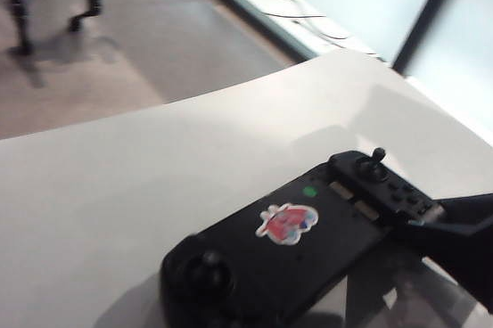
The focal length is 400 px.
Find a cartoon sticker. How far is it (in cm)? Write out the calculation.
Pixel: (287, 221)
Opposite edges: (263, 220), (310, 227)
Span in pixels = sqrt((310 - 263)**2 + (227 - 220)**2) = 48 px
Real span ~ 3.5 cm
Depth = focal length * real span / span in pixels = 400 * 3.5 / 48 = 29.2 cm
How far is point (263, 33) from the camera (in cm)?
200.7
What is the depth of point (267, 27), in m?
1.975
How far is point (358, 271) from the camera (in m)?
0.316
